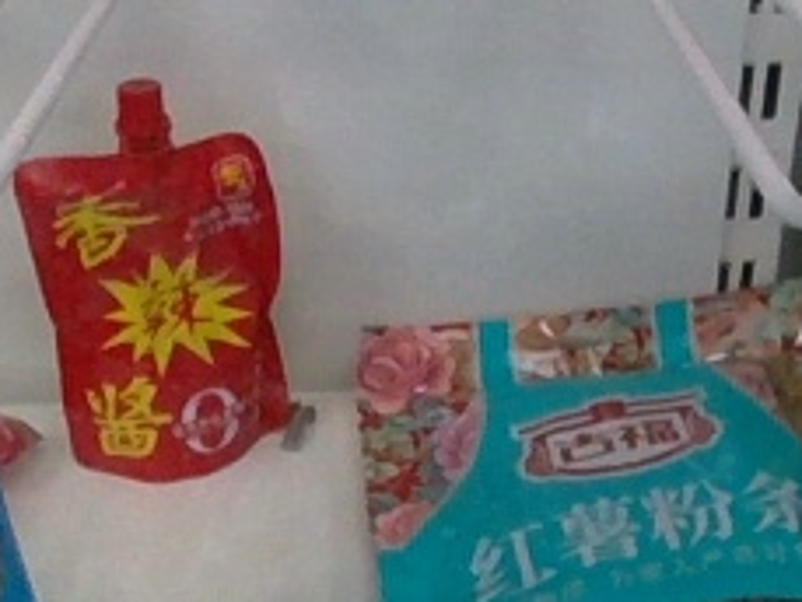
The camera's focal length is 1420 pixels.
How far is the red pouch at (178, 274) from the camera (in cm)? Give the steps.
True span: about 9.3 cm
Edges: (47, 304), (280, 252)
Apparent span = sqrt((280 - 47)^2 + (304 - 252)^2) = 239 px
Distance from the camera = focal length * true span / apparent span = 1420 * 9.3 / 239 = 55.3 cm
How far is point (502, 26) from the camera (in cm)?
56.0
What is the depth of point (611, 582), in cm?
47.6
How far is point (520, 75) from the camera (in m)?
0.572
